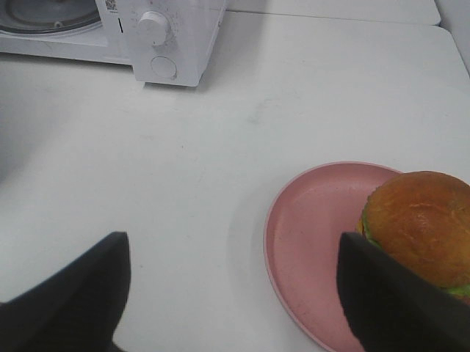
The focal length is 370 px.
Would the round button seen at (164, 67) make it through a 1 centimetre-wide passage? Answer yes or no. No.
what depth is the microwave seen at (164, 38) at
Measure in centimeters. 45.2
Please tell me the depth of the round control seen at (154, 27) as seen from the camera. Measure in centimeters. 44.0
